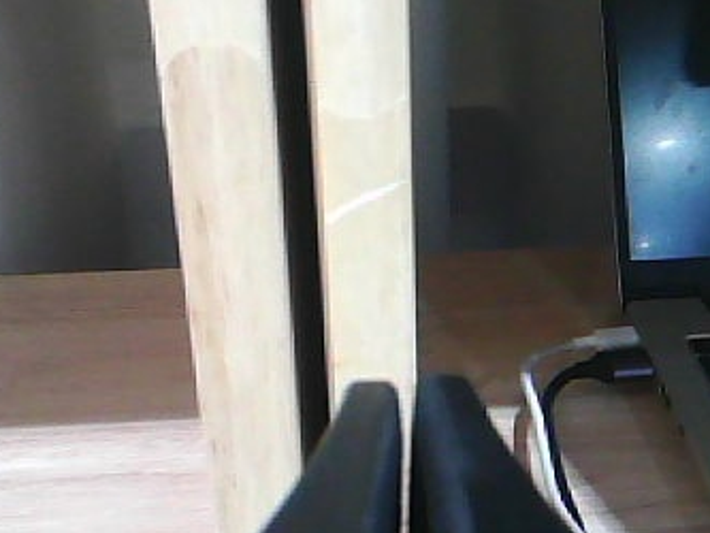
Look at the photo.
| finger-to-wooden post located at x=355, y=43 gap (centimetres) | 6.1 |
